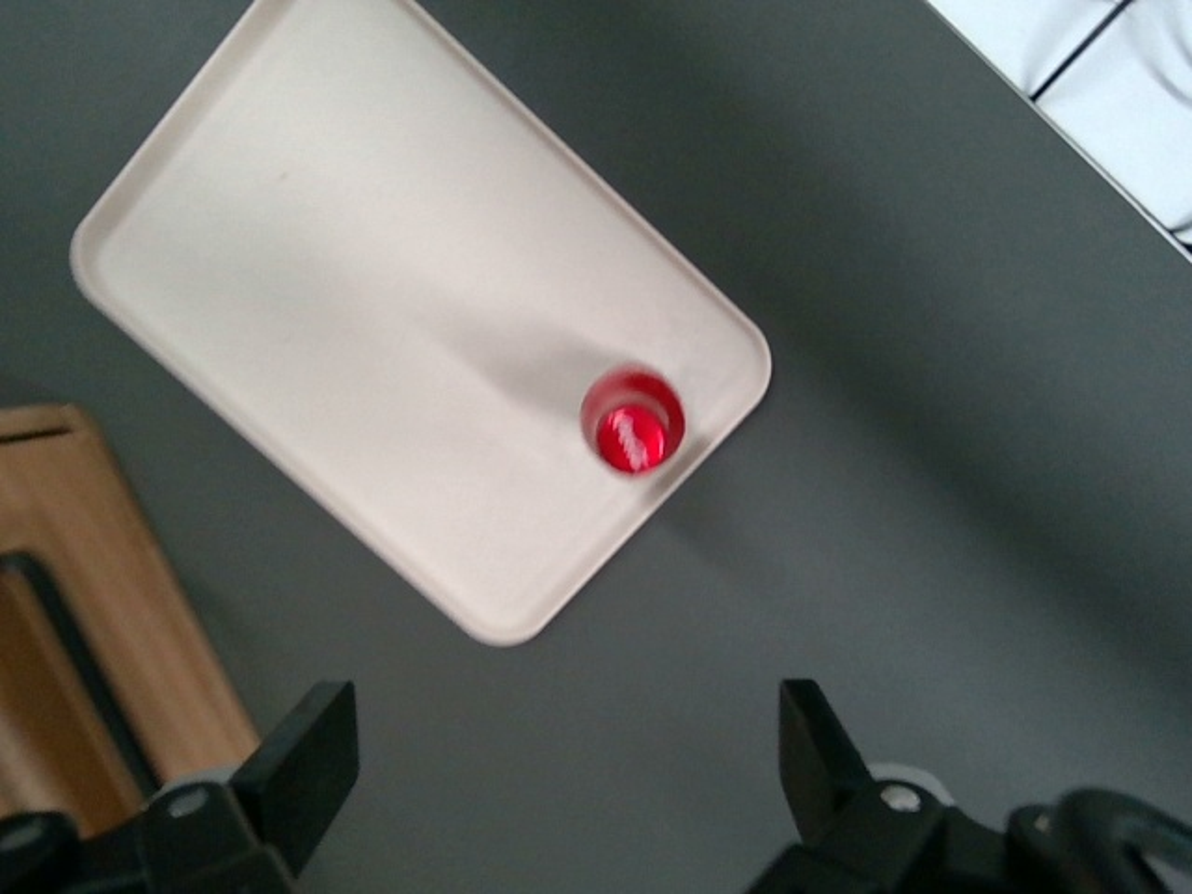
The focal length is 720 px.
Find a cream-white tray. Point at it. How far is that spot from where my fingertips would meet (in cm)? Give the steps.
Where the fingertips would meet: pixel (559, 694), depth: about 15.5 cm
Cream-white tray: pixel (349, 241), depth: about 44.2 cm
Forward = object depth - fingertip depth = 44.2 - 15.5 = 28.7 cm
Right of the fingertips: about -14.8 cm
Down from the fingertips: about -18.1 cm
Total distance = sqrt(forward^2 + right^2 + down^2) = sqrt(28.7^2 + (-14.8)^2 + (-18.1)^2) = 37.0 cm
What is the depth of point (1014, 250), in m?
0.440
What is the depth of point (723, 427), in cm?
45.7
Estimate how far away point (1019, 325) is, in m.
0.447
